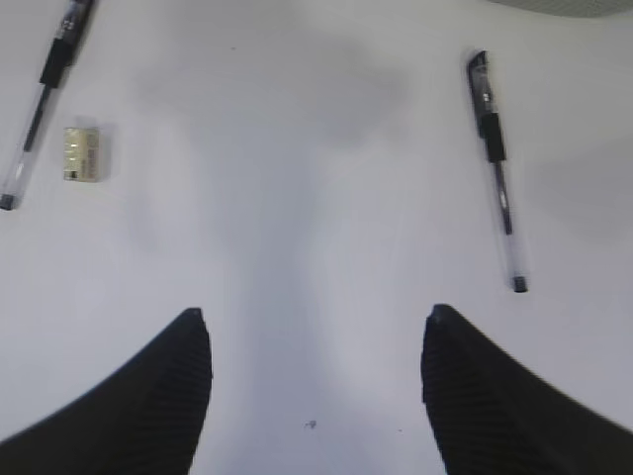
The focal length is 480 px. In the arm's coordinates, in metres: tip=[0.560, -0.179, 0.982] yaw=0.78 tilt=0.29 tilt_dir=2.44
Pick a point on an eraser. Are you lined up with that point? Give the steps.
Eraser: at (82, 151)
Where the gripper would land: (315, 218)
Gap right in the picture ≈ -0.140 m
Gap up in the picture ≈ 0.042 m
Picture right, in the arm's axes = (cos(yaw), sin(yaw)) = (cos(0.78), sin(0.78)) = (0.711, 0.703)
Picture up, in the arm's axes = (-sin(yaw), cos(yaw)) = (-0.703, 0.711)
Move = gap right · picture right + gap up · picture up = -0.140 · (0.711, 0.703) + 0.042 · (-0.703, 0.711) = (-0.129, -0.069) m
New position = tip + move = (0.560, -0.179) + (-0.129, -0.069) = (0.431, -0.248) m
Distance to move = √((-0.129)² + (-0.069)²) = 0.146 m
Lined up (within 0.02 m)? 0.146 ≥ 0.02, so no
